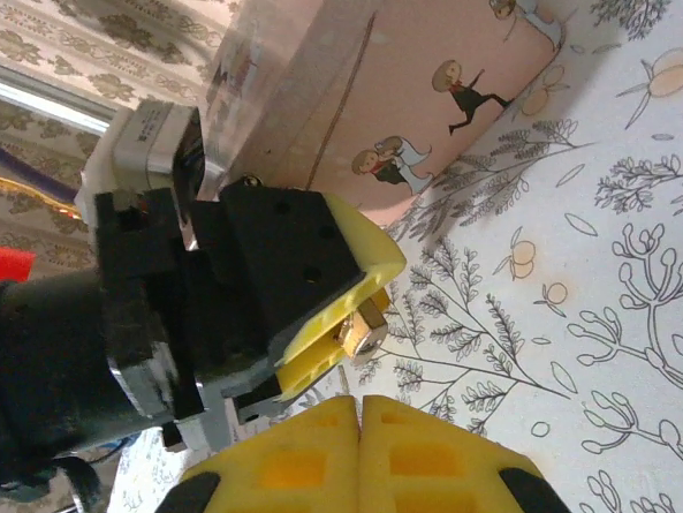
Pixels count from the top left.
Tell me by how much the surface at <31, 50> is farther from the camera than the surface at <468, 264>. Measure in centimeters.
50.6 cm
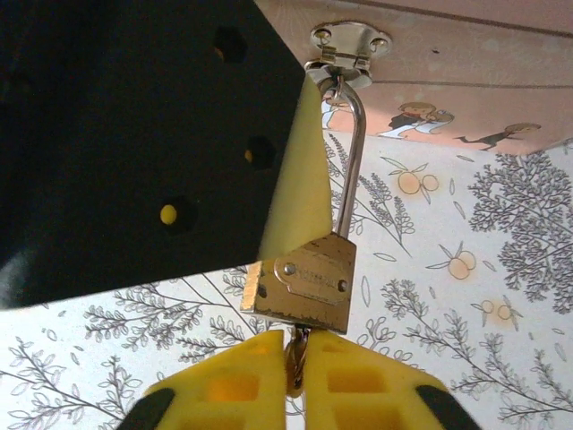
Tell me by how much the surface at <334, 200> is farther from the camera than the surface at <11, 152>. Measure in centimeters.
12.7 cm
